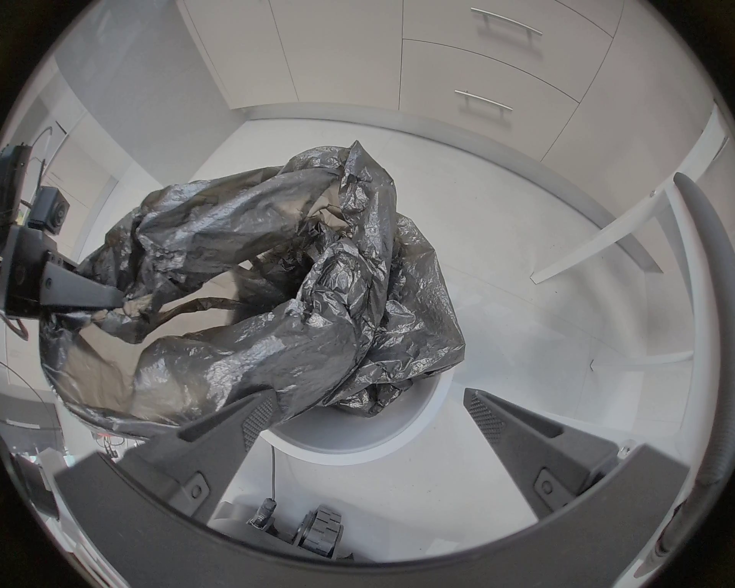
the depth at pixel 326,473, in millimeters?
about 332 mm
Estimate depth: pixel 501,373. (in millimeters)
about 372 mm
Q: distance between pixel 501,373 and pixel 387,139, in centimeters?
about 76 cm
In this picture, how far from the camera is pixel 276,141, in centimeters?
about 61 cm
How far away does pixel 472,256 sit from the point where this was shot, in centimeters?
about 45 cm
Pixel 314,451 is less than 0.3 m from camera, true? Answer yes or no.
yes
